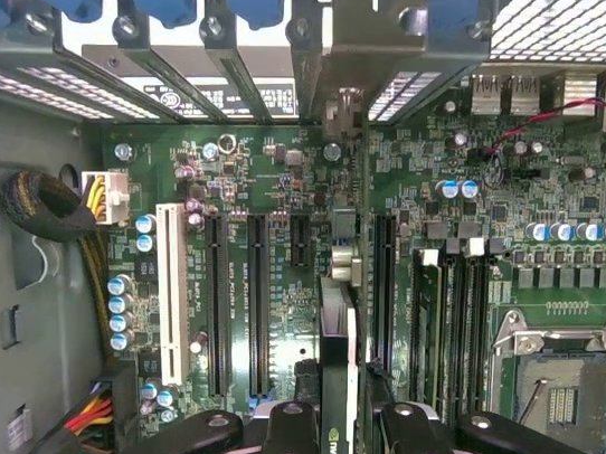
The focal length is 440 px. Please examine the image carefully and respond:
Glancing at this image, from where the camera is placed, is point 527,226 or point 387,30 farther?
point 527,226

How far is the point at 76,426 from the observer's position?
17.9 centimetres

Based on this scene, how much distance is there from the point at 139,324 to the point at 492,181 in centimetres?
18.8

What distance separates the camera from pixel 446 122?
0.210 m

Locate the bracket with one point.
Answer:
(343, 110)

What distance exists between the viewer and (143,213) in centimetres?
21.6

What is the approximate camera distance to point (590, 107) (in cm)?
18.1

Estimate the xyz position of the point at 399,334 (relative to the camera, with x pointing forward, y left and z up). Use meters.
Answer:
(0.219, -0.049, -0.054)

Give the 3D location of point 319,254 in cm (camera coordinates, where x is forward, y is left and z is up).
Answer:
(21.7, -0.8, -1.4)

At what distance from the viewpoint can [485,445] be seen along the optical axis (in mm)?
89

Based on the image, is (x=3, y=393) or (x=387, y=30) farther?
(x=3, y=393)

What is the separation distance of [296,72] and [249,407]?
6.48 inches

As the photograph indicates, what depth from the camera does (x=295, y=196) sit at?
0.706 ft

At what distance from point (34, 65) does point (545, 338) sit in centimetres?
23.9

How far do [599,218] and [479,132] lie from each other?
76 mm

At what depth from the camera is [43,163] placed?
18.0 centimetres

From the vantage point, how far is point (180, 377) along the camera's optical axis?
20.9cm

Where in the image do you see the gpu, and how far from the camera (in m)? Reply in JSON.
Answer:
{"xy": [339, 356], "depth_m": 0.130}

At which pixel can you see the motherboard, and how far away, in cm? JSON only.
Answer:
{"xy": [276, 255], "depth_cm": 21.7}
